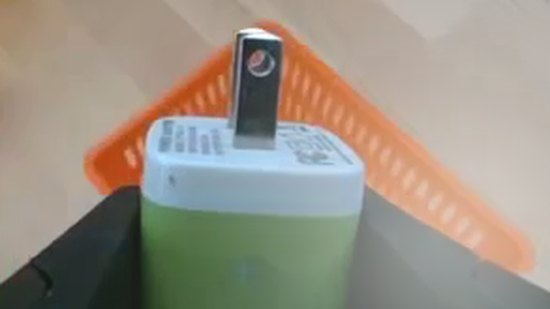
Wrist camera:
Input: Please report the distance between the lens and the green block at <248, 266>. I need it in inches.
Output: 3.4in.
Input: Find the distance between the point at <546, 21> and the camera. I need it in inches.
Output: 13.9in.
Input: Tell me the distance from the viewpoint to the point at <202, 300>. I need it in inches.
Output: 3.4in.
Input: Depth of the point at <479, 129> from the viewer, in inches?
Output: 12.9in.
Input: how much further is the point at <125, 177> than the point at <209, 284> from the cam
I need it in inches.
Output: 7.2in.
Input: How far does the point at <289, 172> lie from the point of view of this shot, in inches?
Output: 3.3in.
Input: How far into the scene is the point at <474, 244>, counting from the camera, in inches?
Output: 10.3in.
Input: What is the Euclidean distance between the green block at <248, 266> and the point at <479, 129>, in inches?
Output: 10.4in.
